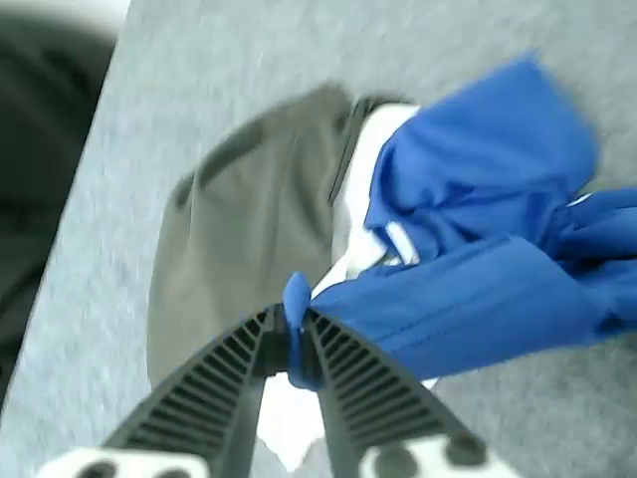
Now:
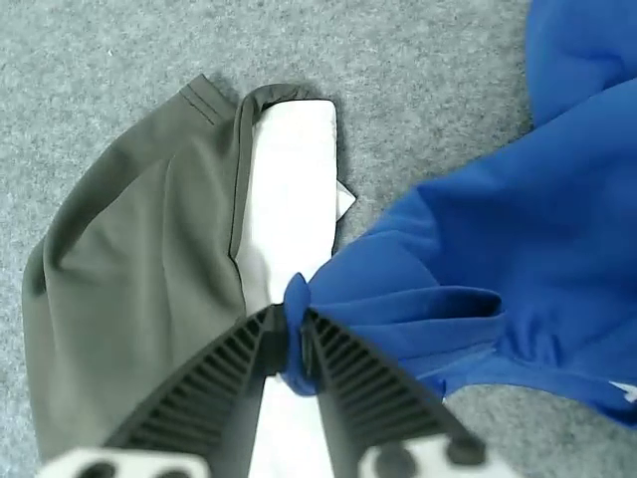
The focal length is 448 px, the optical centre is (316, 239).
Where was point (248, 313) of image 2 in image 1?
[331, 247]
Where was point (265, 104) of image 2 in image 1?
[373, 105]
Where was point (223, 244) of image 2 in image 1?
[325, 193]
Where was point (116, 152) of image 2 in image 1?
[255, 124]
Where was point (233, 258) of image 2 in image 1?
[331, 203]
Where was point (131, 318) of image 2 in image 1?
[248, 232]
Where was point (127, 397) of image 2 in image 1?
[234, 286]
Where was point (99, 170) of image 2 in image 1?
[240, 134]
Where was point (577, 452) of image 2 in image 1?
[568, 398]
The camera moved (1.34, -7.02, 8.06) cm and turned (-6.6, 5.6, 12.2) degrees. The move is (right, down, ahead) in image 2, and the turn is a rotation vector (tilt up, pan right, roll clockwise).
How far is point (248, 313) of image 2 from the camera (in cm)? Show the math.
In image 1: (331, 247)
Lens distortion: small
Without the rotation = (331, 247) rotated by (6.6, -5.6, -12.2) degrees = (283, 197)
Disparity in y = 197 - 313 = -116 px
Pixels from centre = 197 - 239 = -42 px
Depth = (focal length * move down - pixels from centre * move ahead) / disparity = (448 * (-7.02) - (-42) * 8.06) / (-116) = (-3144.96 - (-338.52)) / (-116) = -2806.44 / (-116) = 24.2 cm
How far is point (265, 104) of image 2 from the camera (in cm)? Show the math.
In image 1: (373, 105)
Lens distortion: small
Without the rotation = (373, 105) rotated by (6.6, -5.6, -12.2) degrees = (294, 43)
Disparity in y = 43 - 104 = -61 px
Pixels from centre = 43 - 239 = -196 px
Depth = (focal length * move down - pixels from centre * move ahead) / disparity = (448 * (-7.02) - (-196) * 8.06) / (-61) = (-3144.96 - (-1579.76)) / (-61) = -1565.2 / (-61) = 25.7 cm
